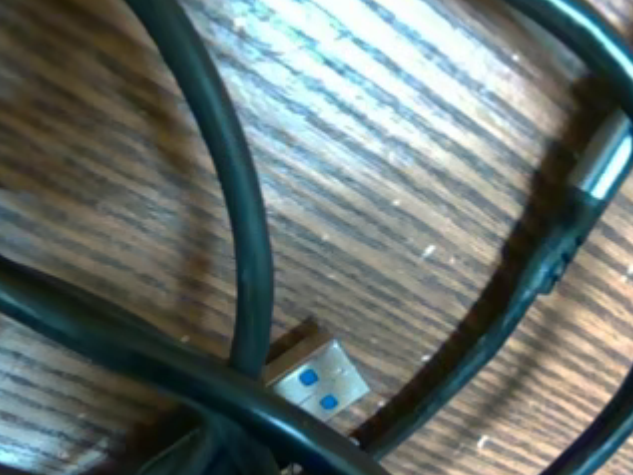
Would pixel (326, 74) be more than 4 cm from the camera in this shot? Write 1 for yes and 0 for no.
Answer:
1
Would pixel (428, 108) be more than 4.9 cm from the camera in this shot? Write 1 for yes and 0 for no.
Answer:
1
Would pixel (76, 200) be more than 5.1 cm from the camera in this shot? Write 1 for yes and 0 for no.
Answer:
1
